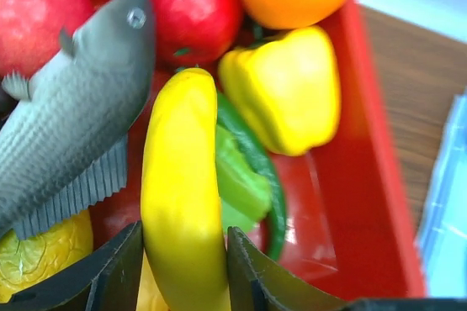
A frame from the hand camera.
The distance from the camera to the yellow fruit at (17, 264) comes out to 0.175 m.
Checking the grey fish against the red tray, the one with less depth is the grey fish.
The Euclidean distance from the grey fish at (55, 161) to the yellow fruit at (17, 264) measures 0.065 m.
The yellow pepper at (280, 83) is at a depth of 0.216 m.
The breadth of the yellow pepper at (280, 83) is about 0.073 m.
